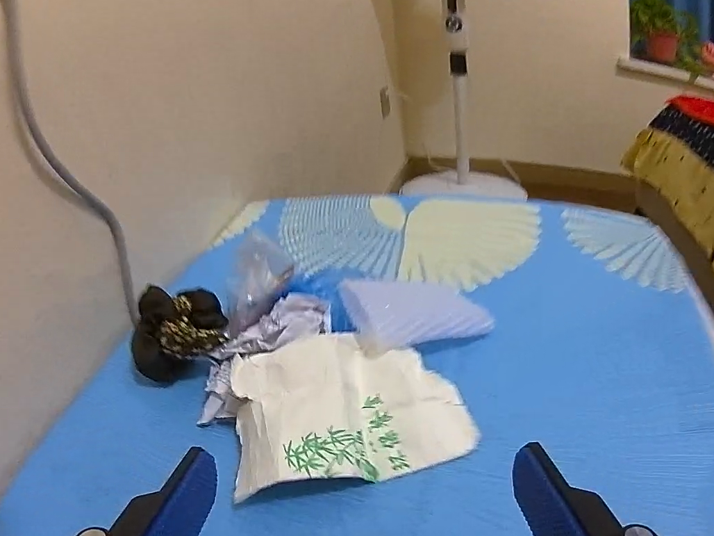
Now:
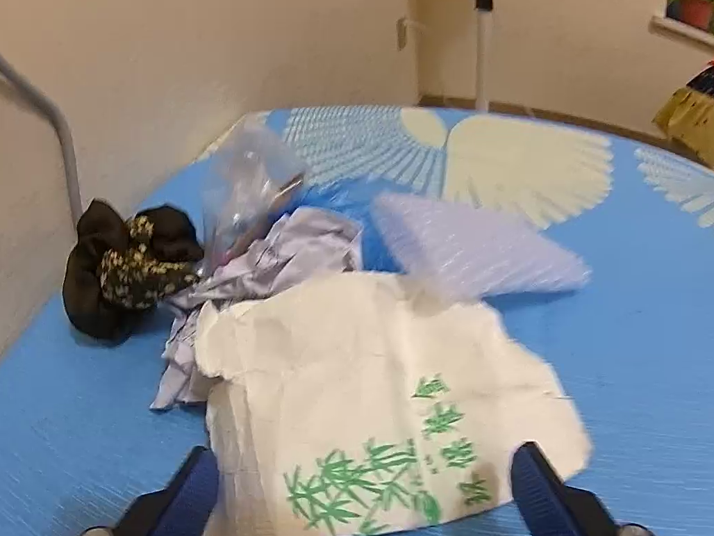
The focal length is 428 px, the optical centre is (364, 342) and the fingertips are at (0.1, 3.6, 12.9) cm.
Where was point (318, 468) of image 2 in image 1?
[301, 442]
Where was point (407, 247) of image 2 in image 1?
[358, 315]
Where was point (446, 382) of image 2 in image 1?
[382, 398]
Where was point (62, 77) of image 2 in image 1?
[112, 186]
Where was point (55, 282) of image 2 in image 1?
[117, 340]
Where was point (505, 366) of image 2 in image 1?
[420, 386]
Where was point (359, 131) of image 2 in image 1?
[338, 219]
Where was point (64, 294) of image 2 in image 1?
[133, 350]
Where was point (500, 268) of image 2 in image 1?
[420, 324]
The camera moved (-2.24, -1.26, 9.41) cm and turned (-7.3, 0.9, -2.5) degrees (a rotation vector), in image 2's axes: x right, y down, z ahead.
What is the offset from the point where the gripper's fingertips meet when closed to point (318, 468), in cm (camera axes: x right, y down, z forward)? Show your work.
Same point in image 1: (301, 442)
Lens distortion: small
With the camera's turn undone = (301, 442) rotated by (7.3, -0.9, 2.5) degrees = (292, 383)
Parallax in y = 383 − 468 = -85 px
Pixels from centre = 383 − 342 = 41 px
Depth = (focal length × move down − pixels from centre × move ahead) / parallax = (428 × (-1.26) − 41 × 9.41) / (-85) = (-539.28 − 385.81) / (-85) = -925.09 / (-85) = 10.9 cm
Right of the camera = (x − centre x) × depth / focal length = (318 − 364) × 10.9 / 428 = -1.2 cm
Down from the camera = (y − centre y) × depth / focal length = (468 − 342) × 10.9 / 428 = 3.2 cm
Offset = (right, down, depth) − fingertips = (-1.2, 3.2, 10.9) − (0.1, 3.6, 12.9) = (-1.3, -0.4, -2.0) cm
If I closed now, would that point be between the fingertips? yes
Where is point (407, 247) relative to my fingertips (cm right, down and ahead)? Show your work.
Same point in image 1: (358, 315)
Lens distortion: small
With the camera's turn undone = (358, 315) rotated by (7.3, -0.9, 2.5) degrees = (354, 259)
Parallax in x = 354 − 407 = -53 px
Pixels from centre = 354 − 364 = -10 px
Depth = (focal length × move right − pixels from centre × move ahead) / parallax = (428 × (-2.24) − (-10) × 9.41) / (-53) = (-958.72 − (-94.1)) / (-53) = -864.62 / (-53) = 16.3 cm
Right of the camera = (x − centre x) × depth / focal length = (407 − 364) × 16.3 / 428 = 1.6 cm
Down from the camera = (y − centre y) × depth / focal length = (247 − 342) × 16.3 / 428 = -3.6 cm
Offset = (right, down, depth) − fingertips = (1.6, -3.6, 16.3) − (0.1, 3.6, 12.9) = (1.5, -7.2, 3.4) cm
If I closed now, would that point be between the fingertips? no
